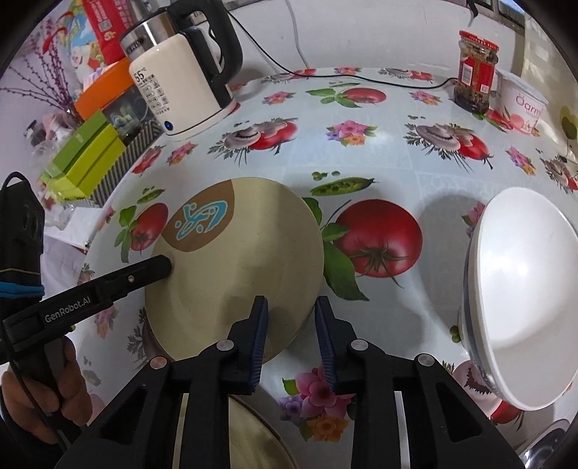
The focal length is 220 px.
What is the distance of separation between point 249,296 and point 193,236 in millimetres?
72

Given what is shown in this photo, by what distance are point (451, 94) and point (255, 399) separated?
48.8cm

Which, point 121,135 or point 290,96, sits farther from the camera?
point 121,135

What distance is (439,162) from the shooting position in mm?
174

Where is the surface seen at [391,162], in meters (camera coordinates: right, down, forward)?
(0.097, -0.079, 0.185)

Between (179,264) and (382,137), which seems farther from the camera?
(382,137)

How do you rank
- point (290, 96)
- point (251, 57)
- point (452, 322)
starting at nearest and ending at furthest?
point (452, 322) < point (290, 96) < point (251, 57)

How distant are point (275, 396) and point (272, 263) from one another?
9.0 cm

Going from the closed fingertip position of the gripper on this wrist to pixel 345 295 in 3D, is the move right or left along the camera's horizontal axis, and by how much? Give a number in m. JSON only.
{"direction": "right", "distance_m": 0.036}

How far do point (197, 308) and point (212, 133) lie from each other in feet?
0.879

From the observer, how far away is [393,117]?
223 millimetres

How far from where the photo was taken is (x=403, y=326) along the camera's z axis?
12.0 centimetres

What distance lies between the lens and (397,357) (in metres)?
0.068

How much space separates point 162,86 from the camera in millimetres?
226

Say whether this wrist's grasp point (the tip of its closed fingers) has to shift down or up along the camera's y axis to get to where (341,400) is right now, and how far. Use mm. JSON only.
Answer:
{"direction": "down", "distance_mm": 57}

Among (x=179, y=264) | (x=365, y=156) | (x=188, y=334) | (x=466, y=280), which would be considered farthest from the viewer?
(x=365, y=156)

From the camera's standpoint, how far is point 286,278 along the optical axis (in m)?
0.139

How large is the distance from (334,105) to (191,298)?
0.293 m

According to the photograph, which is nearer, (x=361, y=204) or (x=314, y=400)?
(x=314, y=400)

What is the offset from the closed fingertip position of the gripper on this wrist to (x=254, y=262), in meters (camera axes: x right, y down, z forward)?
(-0.025, -0.024, 0.027)

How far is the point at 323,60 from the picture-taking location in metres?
0.366

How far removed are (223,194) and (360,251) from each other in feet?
0.381

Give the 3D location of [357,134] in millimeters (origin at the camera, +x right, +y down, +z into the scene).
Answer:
(76, -123, 216)

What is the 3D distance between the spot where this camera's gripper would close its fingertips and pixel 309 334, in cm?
2.4

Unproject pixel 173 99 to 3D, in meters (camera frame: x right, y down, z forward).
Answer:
(-0.176, -0.223, 0.252)

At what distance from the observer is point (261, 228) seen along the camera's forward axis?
15.9 cm

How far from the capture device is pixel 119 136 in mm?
332
